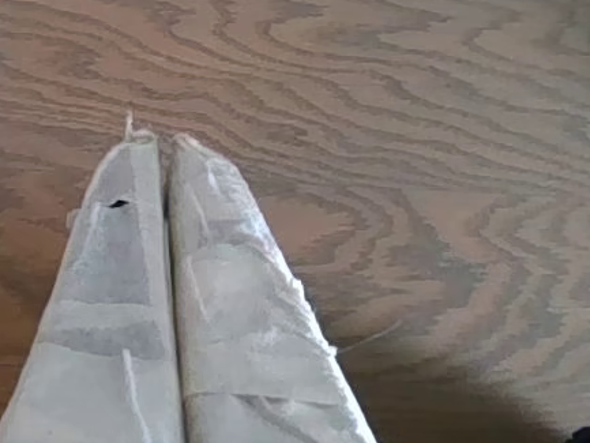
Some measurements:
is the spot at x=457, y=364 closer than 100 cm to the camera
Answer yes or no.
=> Yes
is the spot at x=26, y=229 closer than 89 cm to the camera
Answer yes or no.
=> Yes
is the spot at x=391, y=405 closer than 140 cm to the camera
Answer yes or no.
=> Yes
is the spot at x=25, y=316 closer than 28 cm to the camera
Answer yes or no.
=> No
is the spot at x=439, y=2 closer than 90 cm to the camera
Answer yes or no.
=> Yes
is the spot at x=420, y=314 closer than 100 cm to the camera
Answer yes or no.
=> Yes
